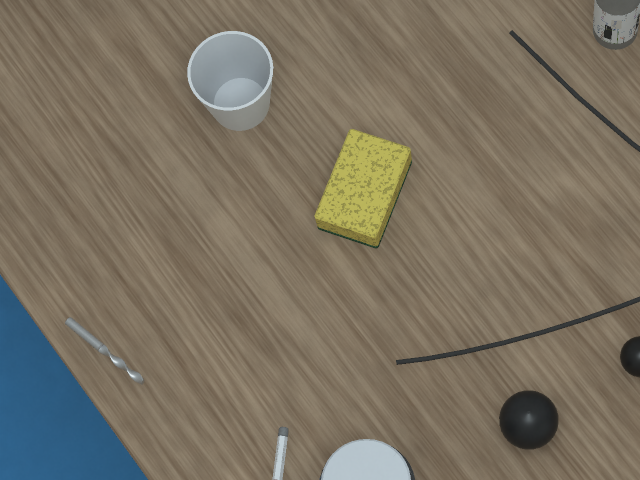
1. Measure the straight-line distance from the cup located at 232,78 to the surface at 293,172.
Around 0.12 m.
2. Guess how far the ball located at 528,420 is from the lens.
Around 2.13 m.
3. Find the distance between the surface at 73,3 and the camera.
Around 2.38 m.
